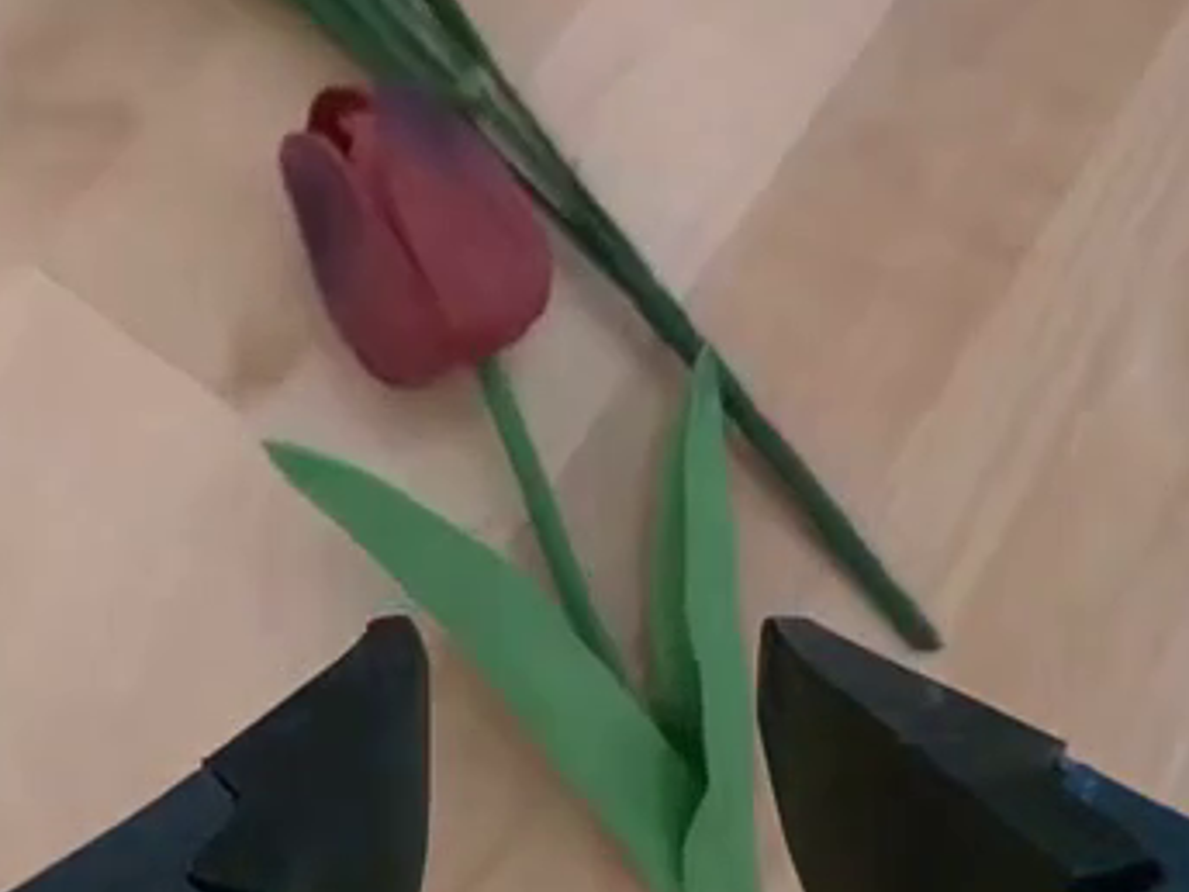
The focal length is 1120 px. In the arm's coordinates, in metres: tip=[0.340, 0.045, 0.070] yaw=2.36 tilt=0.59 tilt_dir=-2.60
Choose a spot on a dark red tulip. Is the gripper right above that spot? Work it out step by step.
Dark red tulip: at (419, 223)
Going straight down, the gripper lands at: (474, 710)
Error right in the picture ≈ -0.013 m
Error up in the picture ≈ 0.067 m
Picture right, in the arm's axes = (cos(yaw), sin(yaw)) = (cos(2.36), sin(2.36)) = (-0.710, 0.704)
Picture up, in the arm's axes = (-sin(yaw), cos(yaw)) = (-0.704, -0.710)
Move = error right * picture right + error up * picture up = -0.013 * (-0.710, 0.704) + 0.067 * (-0.704, -0.710) = (-0.038, -0.057) m
Target = tip + move = (0.340, 0.045) + (-0.038, -0.057) = (0.302, -0.012) m
Length of the move = sqrt((-0.038)^2 + (-0.057)^2) = 0.069 m
Lined up (within 0.02 m)? 0.069 >= 0.02, so no
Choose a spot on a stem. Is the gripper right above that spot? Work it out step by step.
Stem: at (540, 503)
Going straight down, the gripper lands at: (474, 710)
Error right in the picture ≈ 0.011 m
Error up in the picture ≈ 0.035 m
Picture right, in the arm's axes = (cos(yaw), sin(yaw)) = (cos(2.36), sin(2.36)) = (-0.710, 0.704)
Picture up, in the arm's axes = (-sin(yaw), cos(yaw)) = (-0.704, -0.710)
Move = error right * picture right + error up * picture up = 0.011 * (-0.710, 0.704) + 0.035 * (-0.704, -0.710) = (-0.032, -0.017) m
Target = tip + move = (0.340, 0.045) + (-0.032, -0.017) = (0.308, 0.028) m
Length of the move = sqrt((-0.032)^2 + (-0.017)^2) = 0.036 m
Lined up (within 0.02 m)? 0.036 >= 0.02, so no
